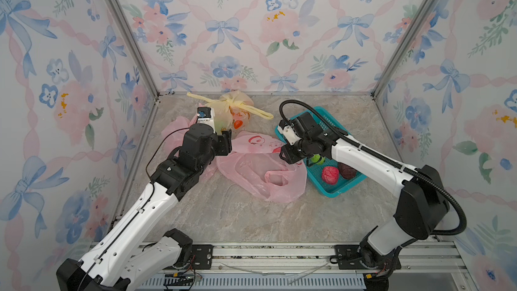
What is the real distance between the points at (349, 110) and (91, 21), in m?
1.143
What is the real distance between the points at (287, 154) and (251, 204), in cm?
26.6
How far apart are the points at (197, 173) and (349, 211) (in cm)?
62.9
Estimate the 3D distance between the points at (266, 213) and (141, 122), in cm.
74.8
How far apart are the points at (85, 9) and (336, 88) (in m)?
1.148
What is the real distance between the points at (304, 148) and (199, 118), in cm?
32.8
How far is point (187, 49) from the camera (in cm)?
107.1
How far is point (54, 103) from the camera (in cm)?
61.5
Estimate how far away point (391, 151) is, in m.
1.019
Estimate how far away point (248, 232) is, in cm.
81.4
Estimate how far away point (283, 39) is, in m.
1.036
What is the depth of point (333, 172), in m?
0.885
